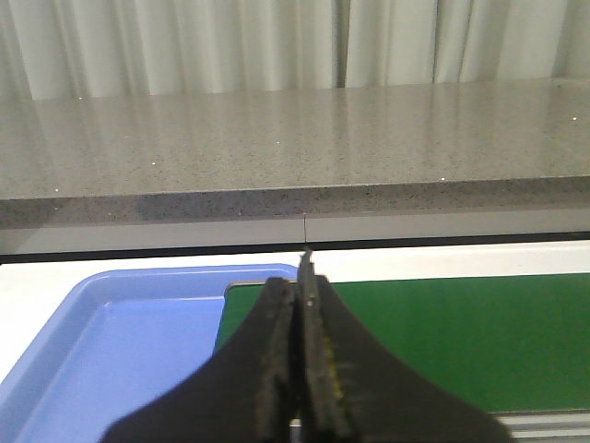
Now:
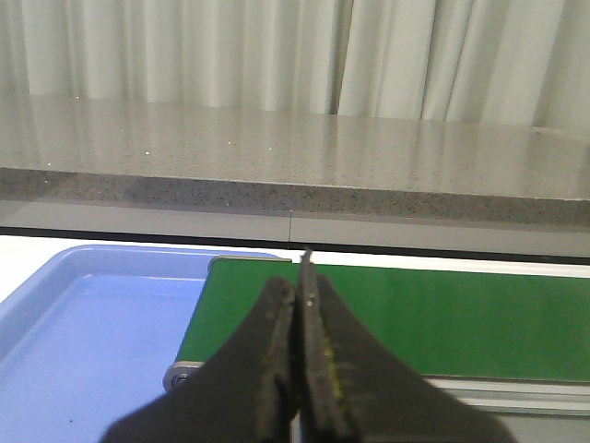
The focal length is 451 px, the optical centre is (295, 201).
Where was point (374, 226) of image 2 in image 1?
[392, 220]
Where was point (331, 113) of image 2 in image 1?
[338, 85]
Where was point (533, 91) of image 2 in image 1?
[551, 40]
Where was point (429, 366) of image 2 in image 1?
hidden
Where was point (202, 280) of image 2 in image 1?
[222, 299]
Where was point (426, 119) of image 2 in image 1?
[439, 82]
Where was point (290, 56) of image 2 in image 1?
[290, 31]
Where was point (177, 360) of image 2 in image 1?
hidden
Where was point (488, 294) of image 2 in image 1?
[515, 305]
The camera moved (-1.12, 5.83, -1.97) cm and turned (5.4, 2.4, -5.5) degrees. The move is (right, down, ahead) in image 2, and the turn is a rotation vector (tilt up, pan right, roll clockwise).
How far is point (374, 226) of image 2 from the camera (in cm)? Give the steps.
Match in image 1: (392, 220)
Lens distortion: small
Corrected for the turn = (392, 220) rotated by (-5.4, -2.4, 5.5) degrees = (369, 271)
Shift in y = 271 - 226 = 45 px
Pixels from centre = 271 - 201 = 70 px
Depth = (focal length * move down - pixels from centre * move ahead) / shift = (451 * 5.83 - 70 * (-1.97)) / 45 = (2629.33 - (-137.9)) / 45 = 2767.23 / 45 = 61.5 cm
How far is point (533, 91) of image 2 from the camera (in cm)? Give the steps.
Match in image 1: (551, 40)
Lens distortion: small
Corrected for the turn = (551, 40) rotated by (-5.4, -2.4, 5.5) degrees = (532, 112)
Shift in y = 112 - 91 = 21 px
Pixels from centre = 112 - 201 = -89 px
Depth = (focal length * move down - pixels from centre * move ahead) / shift = (451 * 5.83 - (-89) * (-1.97)) / 21 = (2629.33 - 175.33) / 21 = 2454 / 21 = 116.9 cm
